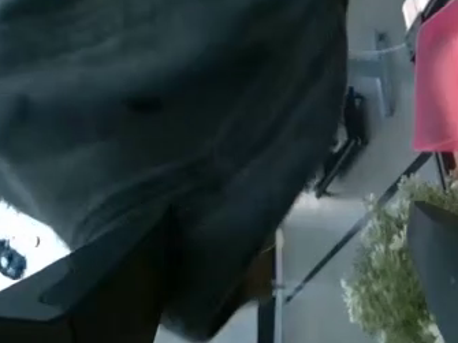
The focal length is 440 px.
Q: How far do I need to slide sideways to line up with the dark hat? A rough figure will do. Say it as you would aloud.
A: Left by four centimetres.
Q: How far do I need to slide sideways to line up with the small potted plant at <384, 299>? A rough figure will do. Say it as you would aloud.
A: Right by nine centimetres.
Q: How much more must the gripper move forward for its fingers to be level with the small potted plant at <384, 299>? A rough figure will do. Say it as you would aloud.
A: Nineteen centimetres.
